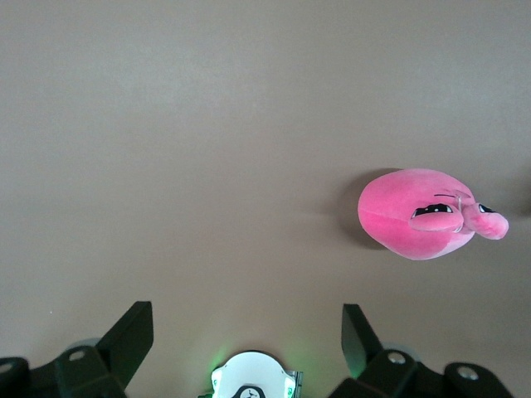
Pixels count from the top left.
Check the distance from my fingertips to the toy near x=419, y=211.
34.9 cm

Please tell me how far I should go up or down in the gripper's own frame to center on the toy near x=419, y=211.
2.6 cm up

